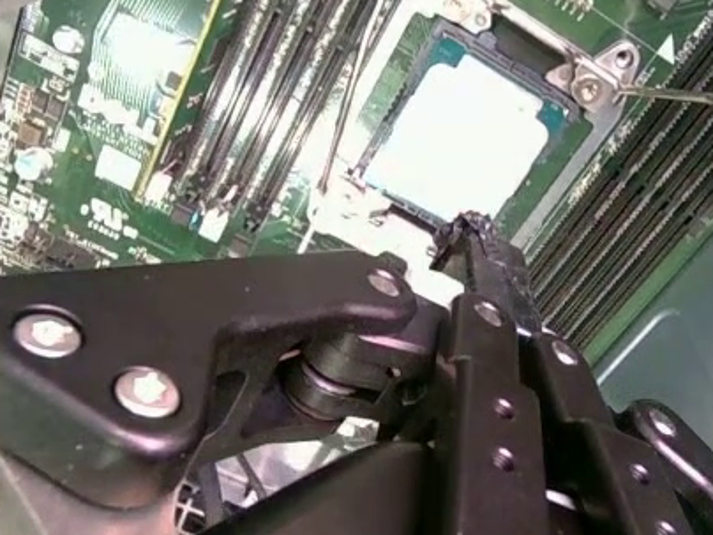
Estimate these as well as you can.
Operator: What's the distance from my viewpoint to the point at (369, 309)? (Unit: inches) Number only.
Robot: 4
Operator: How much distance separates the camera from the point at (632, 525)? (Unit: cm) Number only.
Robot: 8
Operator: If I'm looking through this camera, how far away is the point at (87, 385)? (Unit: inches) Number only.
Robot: 3
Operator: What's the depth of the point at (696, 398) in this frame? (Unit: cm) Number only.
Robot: 20
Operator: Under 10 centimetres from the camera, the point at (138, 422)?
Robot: yes
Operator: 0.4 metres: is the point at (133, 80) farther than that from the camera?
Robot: no
